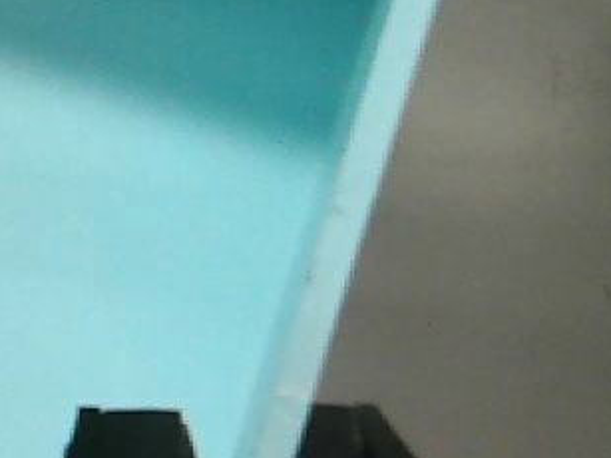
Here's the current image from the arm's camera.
pixel (546, 120) depth estimate:
1.57 m
pixel (548, 90) distance from viewpoint:
1.60 m
pixel (570, 166) distance from lens:
1.51 m
